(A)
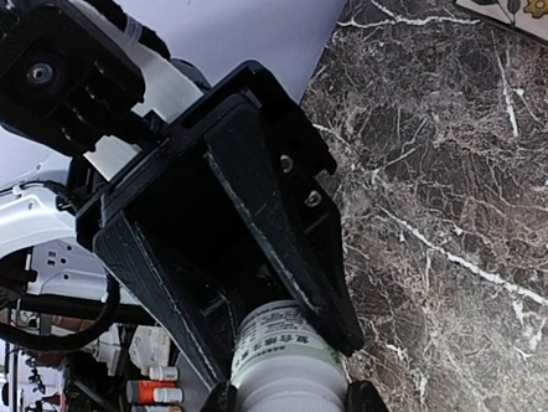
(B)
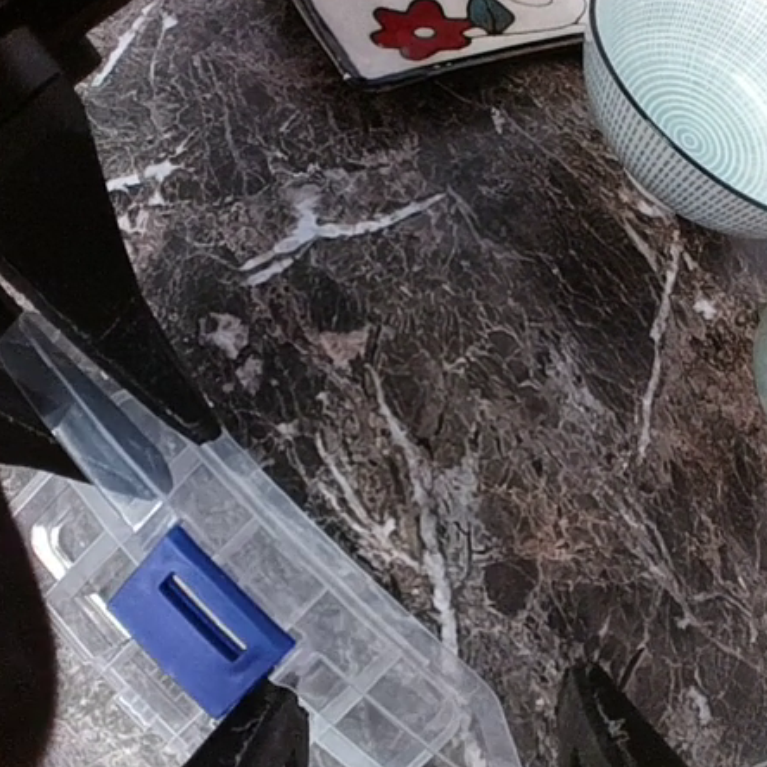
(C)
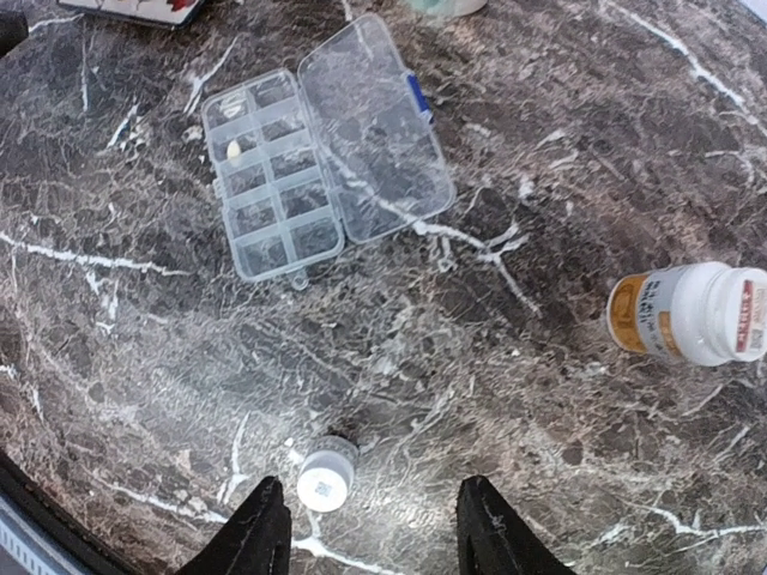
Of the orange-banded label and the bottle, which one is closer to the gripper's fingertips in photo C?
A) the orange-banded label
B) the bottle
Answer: B)
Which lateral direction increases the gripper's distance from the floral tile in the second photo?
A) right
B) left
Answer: A)
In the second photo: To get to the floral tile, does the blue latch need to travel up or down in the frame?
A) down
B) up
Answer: B)
